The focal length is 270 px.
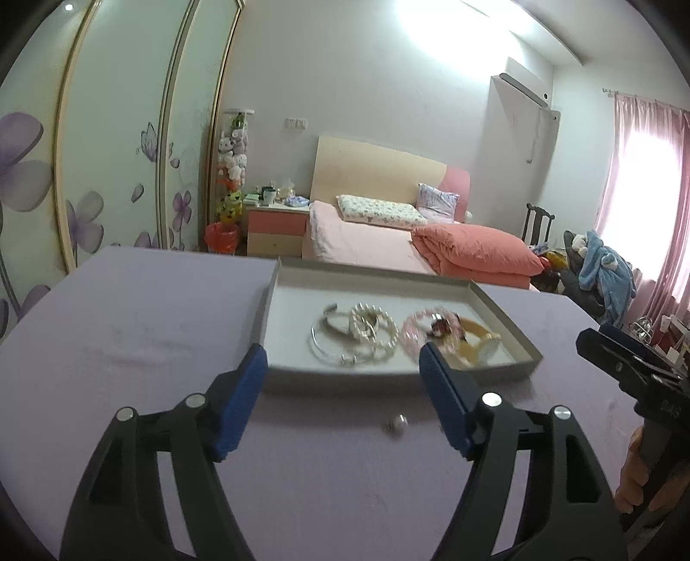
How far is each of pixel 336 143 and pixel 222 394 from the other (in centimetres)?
220.5

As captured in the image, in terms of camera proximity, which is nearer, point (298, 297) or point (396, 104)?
point (298, 297)

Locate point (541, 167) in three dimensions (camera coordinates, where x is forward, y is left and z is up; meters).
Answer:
(2.319, -2.401, 1.390)

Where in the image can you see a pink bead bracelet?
[416, 328]

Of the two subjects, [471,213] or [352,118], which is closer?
[352,118]

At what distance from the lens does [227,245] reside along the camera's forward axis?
70.23 inches

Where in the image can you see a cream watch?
(475, 341)

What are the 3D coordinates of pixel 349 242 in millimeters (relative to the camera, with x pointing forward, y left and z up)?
(1465, -31, 217)

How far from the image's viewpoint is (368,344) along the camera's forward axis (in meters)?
0.273

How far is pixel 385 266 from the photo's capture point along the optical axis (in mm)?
1275

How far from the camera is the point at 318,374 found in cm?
19.8

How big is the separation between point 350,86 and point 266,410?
233.8cm

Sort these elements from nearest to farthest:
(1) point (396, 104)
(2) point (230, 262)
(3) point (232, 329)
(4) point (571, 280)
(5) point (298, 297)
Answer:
1. (3) point (232, 329)
2. (5) point (298, 297)
3. (2) point (230, 262)
4. (4) point (571, 280)
5. (1) point (396, 104)

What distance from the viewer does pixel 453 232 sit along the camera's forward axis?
1.309m

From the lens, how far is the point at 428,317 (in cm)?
35.8

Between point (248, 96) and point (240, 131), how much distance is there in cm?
37.2

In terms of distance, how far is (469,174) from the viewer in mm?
2280

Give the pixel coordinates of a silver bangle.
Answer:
(328, 345)

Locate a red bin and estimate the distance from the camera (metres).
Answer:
(221, 237), 1.739 metres

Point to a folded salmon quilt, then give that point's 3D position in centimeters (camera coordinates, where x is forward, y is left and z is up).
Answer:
(475, 255), at (119.8, -65.0, 13.2)

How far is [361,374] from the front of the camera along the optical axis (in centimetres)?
20.4

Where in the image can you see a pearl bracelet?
(375, 330)

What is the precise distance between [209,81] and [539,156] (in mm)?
3464
